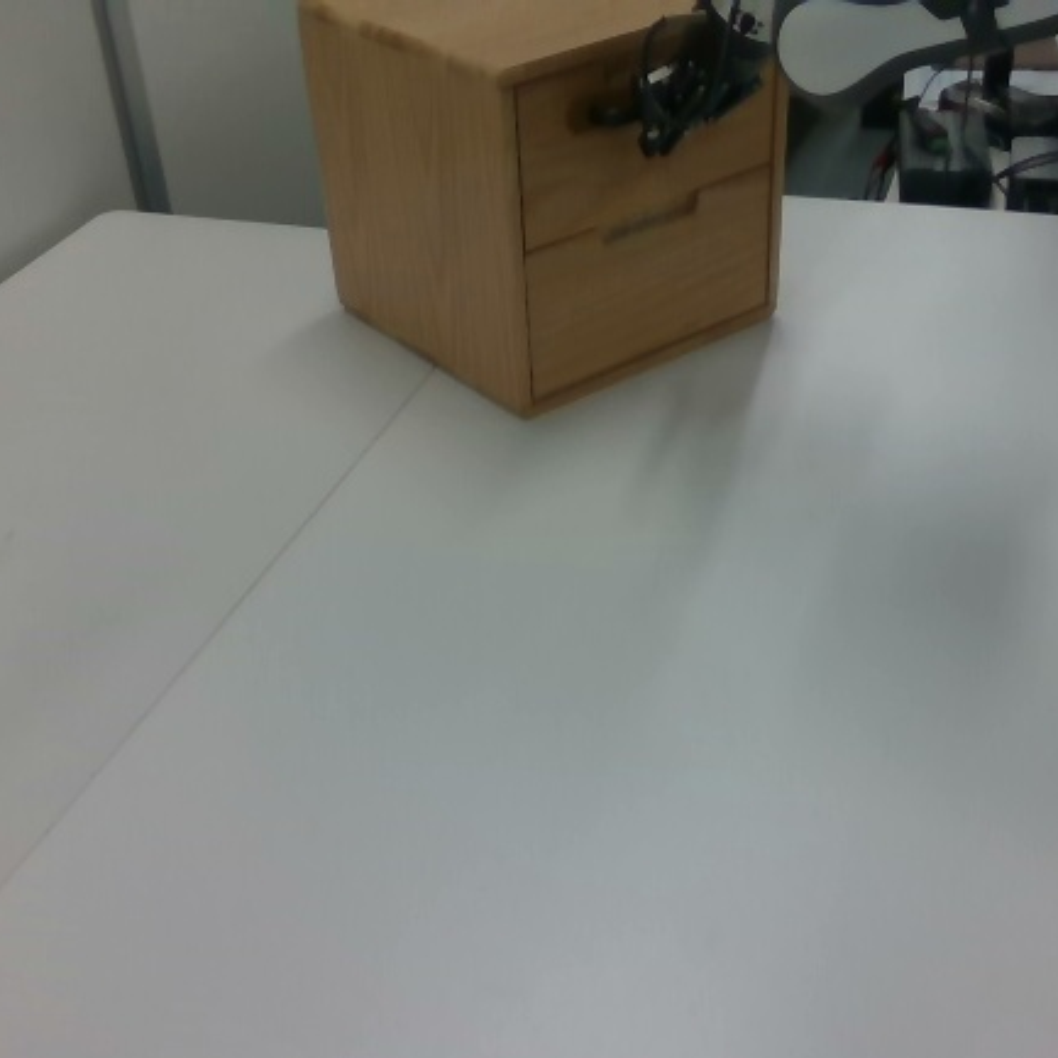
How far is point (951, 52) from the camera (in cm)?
100.7
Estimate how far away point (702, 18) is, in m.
1.209
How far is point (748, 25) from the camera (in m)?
1.167
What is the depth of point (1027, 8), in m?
0.964
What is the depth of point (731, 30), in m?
1.200
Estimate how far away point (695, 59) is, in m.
1.230
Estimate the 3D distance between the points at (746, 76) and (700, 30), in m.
0.056
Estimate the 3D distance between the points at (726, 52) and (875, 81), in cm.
19.6
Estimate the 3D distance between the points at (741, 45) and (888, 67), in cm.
19.6
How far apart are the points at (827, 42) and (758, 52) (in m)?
0.179
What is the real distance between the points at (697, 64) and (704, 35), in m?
0.026
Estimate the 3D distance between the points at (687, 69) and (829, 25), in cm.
22.7
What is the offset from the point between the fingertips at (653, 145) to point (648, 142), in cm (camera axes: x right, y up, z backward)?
-0.7, -0.4, 2.2
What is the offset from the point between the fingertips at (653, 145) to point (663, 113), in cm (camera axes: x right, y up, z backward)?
0.3, 1.3, 5.2
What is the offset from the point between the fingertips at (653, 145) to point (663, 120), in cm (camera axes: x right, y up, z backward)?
0.3, 0.5, 5.4
